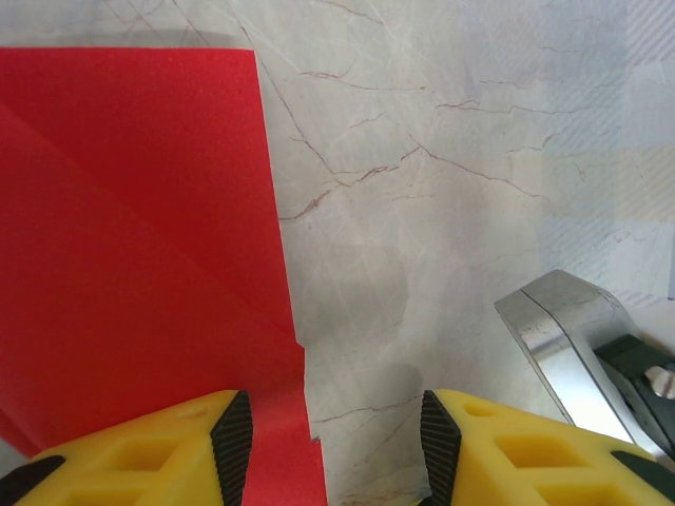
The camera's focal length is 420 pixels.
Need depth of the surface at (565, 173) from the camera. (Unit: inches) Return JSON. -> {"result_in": 8.2}
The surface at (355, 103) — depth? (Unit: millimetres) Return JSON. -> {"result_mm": 109}
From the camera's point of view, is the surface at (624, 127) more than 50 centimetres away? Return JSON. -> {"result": false}
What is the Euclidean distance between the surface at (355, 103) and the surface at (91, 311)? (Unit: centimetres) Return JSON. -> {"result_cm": 7.9}
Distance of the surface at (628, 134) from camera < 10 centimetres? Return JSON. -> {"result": false}
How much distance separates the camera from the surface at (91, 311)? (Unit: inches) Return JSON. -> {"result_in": 2.8}
